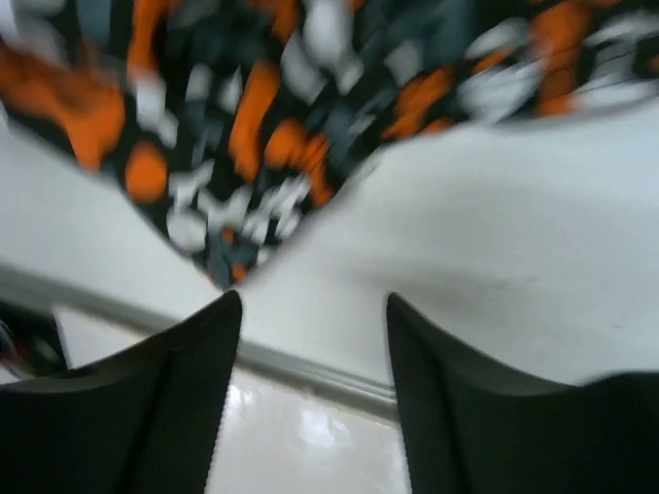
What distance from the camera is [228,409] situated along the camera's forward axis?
14.00 inches

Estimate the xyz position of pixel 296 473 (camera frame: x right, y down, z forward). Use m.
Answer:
(-0.033, 0.197, 0.357)

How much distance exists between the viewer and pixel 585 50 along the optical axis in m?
0.171

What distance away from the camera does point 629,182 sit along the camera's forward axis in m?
0.187

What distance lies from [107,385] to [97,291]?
1.163ft

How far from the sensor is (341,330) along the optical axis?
284mm

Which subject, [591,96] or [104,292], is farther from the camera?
[104,292]

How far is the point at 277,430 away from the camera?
0.343 m

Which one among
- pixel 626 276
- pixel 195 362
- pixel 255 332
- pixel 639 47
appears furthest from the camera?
pixel 255 332

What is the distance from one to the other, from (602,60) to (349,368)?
9.18 inches

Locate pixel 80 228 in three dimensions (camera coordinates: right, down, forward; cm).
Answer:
(-21.6, -2.1, 34.0)

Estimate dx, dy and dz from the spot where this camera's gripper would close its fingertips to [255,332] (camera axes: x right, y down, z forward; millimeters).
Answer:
(-54, 45, 165)

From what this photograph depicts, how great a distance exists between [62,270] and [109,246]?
7.9 centimetres

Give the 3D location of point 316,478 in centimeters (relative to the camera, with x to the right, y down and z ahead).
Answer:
(-1.4, 19.6, 35.0)

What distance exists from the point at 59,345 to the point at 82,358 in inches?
1.32

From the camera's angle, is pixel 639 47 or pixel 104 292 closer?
pixel 639 47

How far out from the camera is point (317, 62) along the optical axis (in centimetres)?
21.0

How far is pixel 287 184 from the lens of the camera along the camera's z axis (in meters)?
0.236

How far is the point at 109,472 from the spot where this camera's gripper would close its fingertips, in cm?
9.2

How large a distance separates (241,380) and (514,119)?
0.276 metres

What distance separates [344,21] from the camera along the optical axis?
198 mm

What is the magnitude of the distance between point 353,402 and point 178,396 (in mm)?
237

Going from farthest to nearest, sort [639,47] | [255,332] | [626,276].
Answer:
[255,332]
[626,276]
[639,47]

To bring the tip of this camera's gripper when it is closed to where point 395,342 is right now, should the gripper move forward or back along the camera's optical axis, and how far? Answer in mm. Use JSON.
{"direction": "back", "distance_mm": 25}

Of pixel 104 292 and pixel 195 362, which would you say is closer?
pixel 195 362

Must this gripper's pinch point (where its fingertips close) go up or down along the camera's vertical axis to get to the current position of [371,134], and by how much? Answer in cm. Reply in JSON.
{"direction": "up", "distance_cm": 8.1}

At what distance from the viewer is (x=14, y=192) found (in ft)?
1.155
